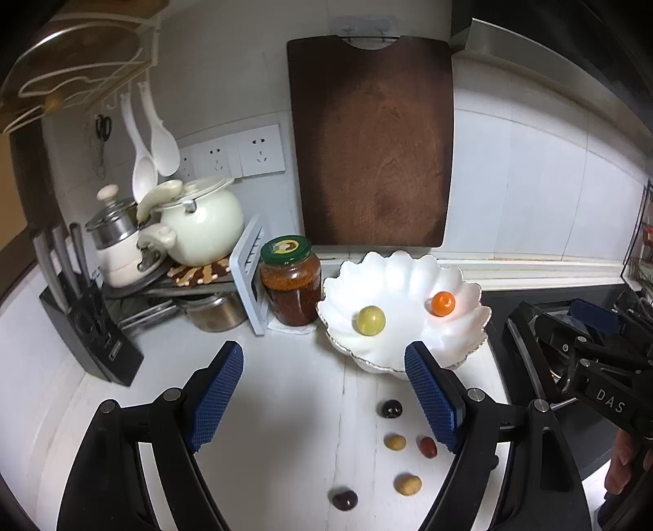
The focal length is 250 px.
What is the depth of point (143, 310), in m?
0.427
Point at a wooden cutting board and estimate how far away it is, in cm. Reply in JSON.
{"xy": [372, 115], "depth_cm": 32.9}
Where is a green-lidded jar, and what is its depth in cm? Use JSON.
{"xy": [291, 270], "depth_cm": 37.6}
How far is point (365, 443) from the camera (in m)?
0.264
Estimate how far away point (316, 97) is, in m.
0.322
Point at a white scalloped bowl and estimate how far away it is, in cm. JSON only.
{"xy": [400, 284], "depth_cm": 48.3}
